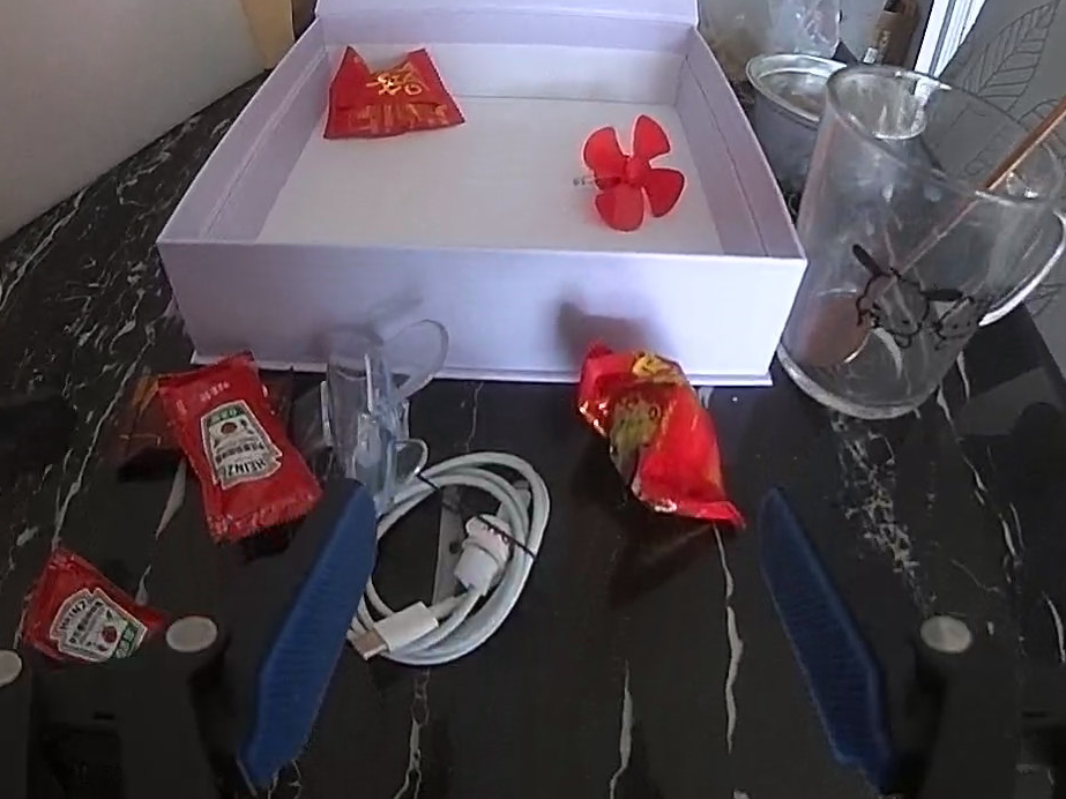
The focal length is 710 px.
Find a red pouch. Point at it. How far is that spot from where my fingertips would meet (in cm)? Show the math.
Where the fingertips would meet: pixel (570, 497), depth ~ 12.9 cm
Red pouch: pixel (636, 397), depth ~ 21.4 cm
Ahead = object depth - fingertip depth = 21.4 - 12.9 = 8.5 cm
Right of the fingertips ~ 2.1 cm
Down from the fingertips ~ -0.7 cm
Total distance = sqrt(ahead**2 + right**2 + down**2) = sqrt(8.5**2 + 2.1**2 + (-0.7)**2) = 8.8 cm
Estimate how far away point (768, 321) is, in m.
0.242
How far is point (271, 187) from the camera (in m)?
0.319
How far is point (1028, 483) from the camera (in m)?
0.230
